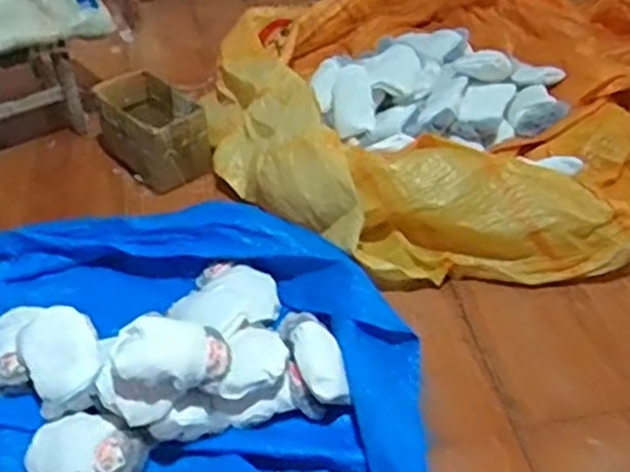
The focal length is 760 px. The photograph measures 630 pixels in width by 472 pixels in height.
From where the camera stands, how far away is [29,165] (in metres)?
1.63

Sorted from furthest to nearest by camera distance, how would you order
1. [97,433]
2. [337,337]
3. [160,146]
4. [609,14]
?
[609,14] > [160,146] > [337,337] > [97,433]

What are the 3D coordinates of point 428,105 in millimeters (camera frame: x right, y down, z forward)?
(246, -281, 1646)

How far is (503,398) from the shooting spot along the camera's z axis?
120.4 cm

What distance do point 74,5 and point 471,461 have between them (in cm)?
118.8

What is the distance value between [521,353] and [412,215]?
1.023 feet

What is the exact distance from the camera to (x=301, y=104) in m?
1.50

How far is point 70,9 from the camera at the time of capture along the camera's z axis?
1583 mm

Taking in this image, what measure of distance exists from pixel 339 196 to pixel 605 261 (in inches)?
19.40

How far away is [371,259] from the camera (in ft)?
4.50

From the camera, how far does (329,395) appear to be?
1145mm

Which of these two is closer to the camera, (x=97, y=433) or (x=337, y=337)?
(x=97, y=433)

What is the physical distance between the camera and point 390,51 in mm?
1695

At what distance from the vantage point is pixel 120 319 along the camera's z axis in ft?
4.59

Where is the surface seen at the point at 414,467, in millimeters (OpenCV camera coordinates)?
(128, 299, 969)

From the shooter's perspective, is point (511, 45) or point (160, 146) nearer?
point (160, 146)

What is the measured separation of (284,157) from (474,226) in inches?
14.91

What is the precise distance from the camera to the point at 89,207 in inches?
63.22

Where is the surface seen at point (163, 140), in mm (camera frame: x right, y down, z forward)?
(-305, -192, 1533)

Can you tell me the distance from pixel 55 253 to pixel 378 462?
0.72 meters

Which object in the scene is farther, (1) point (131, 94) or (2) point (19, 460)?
(1) point (131, 94)

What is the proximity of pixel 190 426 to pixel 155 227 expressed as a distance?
421 millimetres

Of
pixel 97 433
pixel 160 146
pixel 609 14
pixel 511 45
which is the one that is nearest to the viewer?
pixel 97 433
